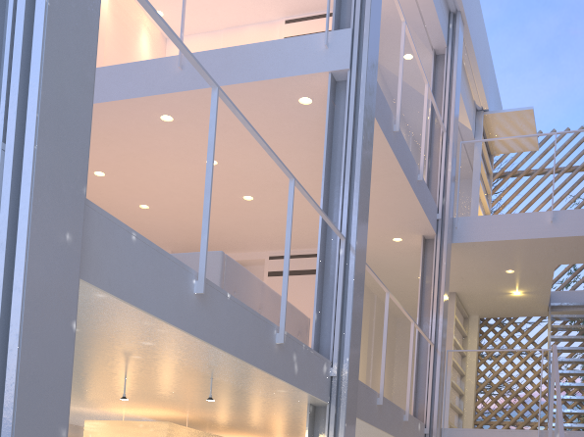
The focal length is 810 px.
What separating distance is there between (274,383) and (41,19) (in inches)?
58.2

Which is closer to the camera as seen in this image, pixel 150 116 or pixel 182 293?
pixel 182 293

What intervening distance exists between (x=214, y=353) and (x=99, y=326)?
1.18 feet

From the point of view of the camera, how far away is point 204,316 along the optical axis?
216cm

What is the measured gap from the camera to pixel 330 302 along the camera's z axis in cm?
329

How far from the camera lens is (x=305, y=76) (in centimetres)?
361

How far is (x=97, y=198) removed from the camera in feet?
16.3

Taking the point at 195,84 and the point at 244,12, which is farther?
the point at 244,12

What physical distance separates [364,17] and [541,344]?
395cm

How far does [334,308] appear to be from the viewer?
3.20 meters

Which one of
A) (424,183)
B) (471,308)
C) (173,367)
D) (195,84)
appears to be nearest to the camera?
(173,367)

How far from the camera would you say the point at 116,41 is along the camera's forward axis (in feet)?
16.8

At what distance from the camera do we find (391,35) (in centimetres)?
550

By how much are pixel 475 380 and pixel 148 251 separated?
522 centimetres

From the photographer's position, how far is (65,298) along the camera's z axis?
1494mm

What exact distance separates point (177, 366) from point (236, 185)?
223cm

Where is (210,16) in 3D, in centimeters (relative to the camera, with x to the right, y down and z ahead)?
(-48, -113, 545)

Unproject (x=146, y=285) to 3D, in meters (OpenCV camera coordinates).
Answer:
(-0.33, 0.15, 1.90)

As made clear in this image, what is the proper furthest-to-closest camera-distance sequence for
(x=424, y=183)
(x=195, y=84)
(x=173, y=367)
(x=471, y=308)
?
(x=471, y=308), (x=424, y=183), (x=195, y=84), (x=173, y=367)

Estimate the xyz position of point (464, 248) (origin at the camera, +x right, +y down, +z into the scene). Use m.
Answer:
(1.10, 0.19, 5.33)

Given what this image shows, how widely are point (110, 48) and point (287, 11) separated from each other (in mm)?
1059

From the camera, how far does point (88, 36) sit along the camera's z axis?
1676mm

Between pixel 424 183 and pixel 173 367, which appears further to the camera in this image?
pixel 424 183
